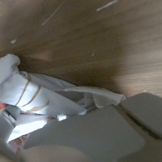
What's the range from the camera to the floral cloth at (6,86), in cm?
12.2 centimeters from the camera.
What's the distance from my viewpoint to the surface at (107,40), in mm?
Its depth is about 113 millimeters.
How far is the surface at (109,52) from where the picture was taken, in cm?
The surface at (109,52) sits about 12.4 centimeters away.
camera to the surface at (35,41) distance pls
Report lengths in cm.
The surface at (35,41) sits about 11.4 centimeters away.
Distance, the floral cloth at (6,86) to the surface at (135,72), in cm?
Looks like 11.8 centimeters.
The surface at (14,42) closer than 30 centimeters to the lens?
yes
